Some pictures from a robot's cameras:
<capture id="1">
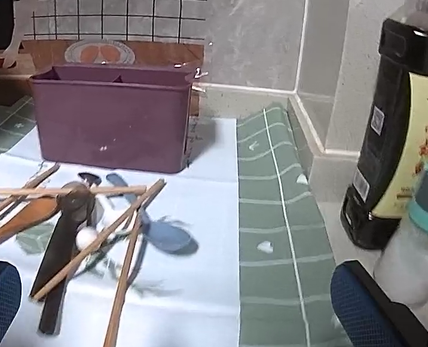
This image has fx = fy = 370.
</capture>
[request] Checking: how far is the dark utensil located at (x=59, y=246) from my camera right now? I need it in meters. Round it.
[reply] Around 0.29 m
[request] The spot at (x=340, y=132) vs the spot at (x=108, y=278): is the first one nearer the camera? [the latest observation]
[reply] Nope
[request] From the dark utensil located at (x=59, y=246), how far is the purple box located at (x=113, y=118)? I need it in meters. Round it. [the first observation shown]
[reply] Around 0.16 m
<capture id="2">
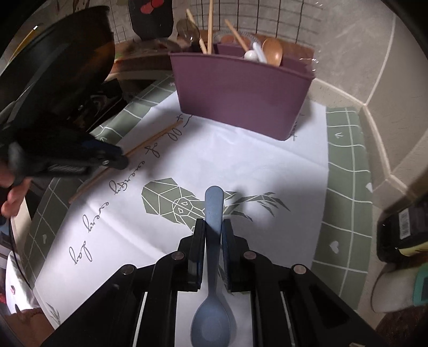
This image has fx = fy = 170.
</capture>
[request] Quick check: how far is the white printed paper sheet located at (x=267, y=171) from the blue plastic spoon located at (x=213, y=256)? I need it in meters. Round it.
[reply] Around 0.12 m
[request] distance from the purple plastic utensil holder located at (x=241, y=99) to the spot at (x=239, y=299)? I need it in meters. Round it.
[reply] Around 0.22 m
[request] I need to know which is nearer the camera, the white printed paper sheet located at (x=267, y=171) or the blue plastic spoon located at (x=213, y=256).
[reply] The blue plastic spoon
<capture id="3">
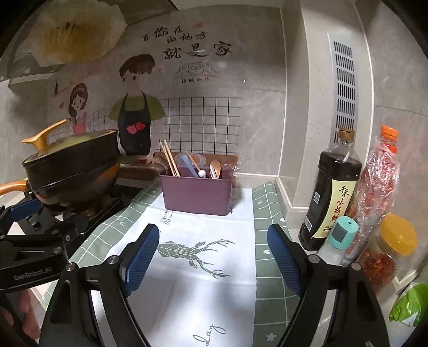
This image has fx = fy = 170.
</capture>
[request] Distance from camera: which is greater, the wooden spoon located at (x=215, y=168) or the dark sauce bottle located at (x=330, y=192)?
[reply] The wooden spoon
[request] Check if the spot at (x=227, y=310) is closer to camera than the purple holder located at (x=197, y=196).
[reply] Yep
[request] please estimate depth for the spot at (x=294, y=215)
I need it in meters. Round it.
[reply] Around 0.36 m
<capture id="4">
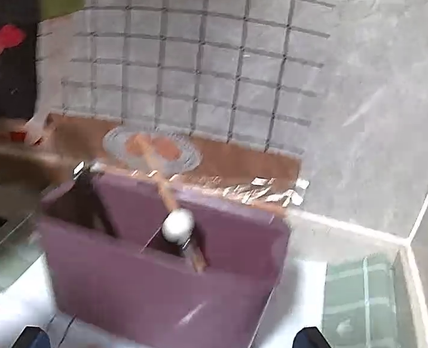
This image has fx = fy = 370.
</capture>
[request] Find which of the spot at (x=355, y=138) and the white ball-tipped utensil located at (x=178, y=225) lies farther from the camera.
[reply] The spot at (x=355, y=138)
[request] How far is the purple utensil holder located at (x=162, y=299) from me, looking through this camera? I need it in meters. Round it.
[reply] Around 0.25 m
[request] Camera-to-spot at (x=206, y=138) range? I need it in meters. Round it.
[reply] Around 0.39 m
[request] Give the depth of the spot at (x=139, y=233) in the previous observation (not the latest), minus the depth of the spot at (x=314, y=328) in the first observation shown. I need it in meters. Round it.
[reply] 0.11 m
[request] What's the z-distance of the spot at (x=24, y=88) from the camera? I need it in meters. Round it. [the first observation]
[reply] Around 0.56 m
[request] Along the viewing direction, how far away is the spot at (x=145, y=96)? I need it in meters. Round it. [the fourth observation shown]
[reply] Around 0.39 m
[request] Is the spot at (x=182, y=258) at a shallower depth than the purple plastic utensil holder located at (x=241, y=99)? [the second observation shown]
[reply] Yep
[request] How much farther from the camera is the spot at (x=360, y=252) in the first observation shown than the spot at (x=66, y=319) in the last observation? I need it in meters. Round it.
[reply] 0.05 m
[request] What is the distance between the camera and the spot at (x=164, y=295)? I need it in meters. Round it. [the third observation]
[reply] Around 0.21 m
